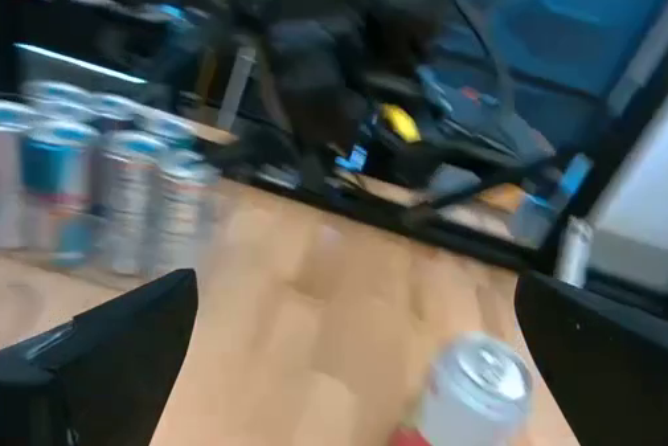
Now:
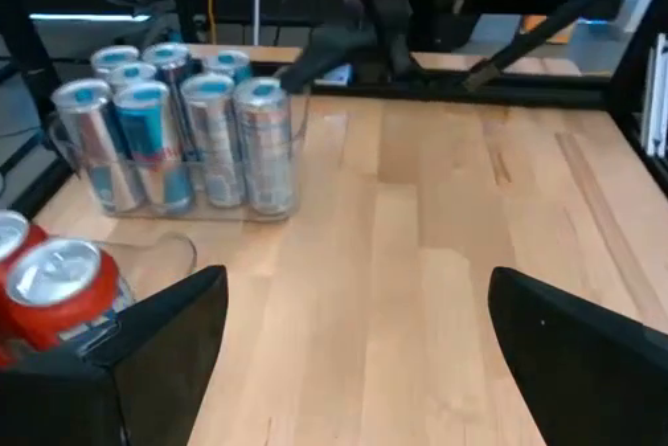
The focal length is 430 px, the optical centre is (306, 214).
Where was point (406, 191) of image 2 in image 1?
[316, 305]
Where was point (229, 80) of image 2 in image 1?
[161, 144]
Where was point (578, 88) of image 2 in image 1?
[505, 248]
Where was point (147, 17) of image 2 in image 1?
[142, 81]
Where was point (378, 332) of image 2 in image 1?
out of view
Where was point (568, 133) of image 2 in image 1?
[487, 287]
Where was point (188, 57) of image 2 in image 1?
[133, 114]
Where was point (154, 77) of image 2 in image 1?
[88, 121]
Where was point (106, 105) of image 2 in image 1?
[23, 132]
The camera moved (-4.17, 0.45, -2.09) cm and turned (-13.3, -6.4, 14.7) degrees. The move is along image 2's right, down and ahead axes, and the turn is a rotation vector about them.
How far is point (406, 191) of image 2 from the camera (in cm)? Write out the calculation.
Same point in image 1: (316, 305)
Lens distortion: small
Without the rotation = (316, 305) rotated by (13.3, 6.4, -14.7) degrees = (373, 194)
Parallax in x = 373 − 406 = -33 px
Pixels from centre = 373 − 306 = 67 px
Depth = (focal length × move right − pixels from centre × move ahead) / parallax = (430 × (-4.17) − 67 × (-2.09)) / (-33) = (-1793.1 − (-140.03)) / (-33) = -1653.07 / (-33) = 50.1 cm
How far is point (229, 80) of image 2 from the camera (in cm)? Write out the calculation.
Same point in image 1: (161, 144)
Lens distortion: small
Without the rotation = (161, 144) rotated by (13.3, 6.4, -14.7) degrees = (180, 76)
Parallax in x = 180 − 229 = -49 px
Pixels from centre = 180 − 306 = -126 px
Depth = (focal length × move right − pixels from centre × move ahead) / parallax = (430 × (-4.17) − (-126) × (-2.09)) / (-49) = (-1793.1 − 263.34) / (-49) = -2056.44 / (-49) = 42.0 cm
